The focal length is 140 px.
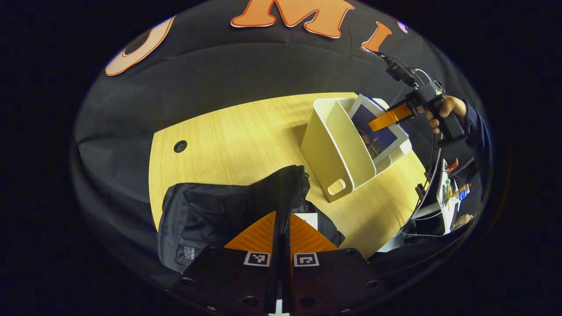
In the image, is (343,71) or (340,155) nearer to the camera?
(340,155)

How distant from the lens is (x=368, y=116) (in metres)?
0.291

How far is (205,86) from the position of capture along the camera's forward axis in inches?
14.87

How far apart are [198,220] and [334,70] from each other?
2.684 feet

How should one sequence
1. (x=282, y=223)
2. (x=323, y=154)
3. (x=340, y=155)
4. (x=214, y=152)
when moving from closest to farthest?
(x=282, y=223) → (x=340, y=155) → (x=323, y=154) → (x=214, y=152)

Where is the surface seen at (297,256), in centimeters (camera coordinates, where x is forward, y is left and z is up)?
(6.5, -1.1, -6.6)

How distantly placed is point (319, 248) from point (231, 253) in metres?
0.059

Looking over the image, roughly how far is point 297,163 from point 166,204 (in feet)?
1.345

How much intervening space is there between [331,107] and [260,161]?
0.281m

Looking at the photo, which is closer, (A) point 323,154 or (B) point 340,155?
(B) point 340,155

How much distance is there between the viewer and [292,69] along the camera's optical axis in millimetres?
440

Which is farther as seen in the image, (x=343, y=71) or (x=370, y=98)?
(x=343, y=71)

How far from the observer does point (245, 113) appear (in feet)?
1.772

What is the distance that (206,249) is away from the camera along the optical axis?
6.3 cm

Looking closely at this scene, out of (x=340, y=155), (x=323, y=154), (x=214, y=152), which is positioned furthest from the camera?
(x=214, y=152)

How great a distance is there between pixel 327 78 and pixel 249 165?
581 millimetres

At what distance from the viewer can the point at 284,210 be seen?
0.426 ft

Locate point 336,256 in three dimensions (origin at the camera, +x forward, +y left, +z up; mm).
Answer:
(61, -34, -66)

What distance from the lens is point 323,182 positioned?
380 mm

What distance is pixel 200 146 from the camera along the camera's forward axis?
0.443 meters

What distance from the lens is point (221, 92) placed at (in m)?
0.441

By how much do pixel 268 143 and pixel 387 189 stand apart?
48.9cm

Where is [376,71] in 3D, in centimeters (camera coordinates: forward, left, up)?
(49.3, -54.2, 57.1)
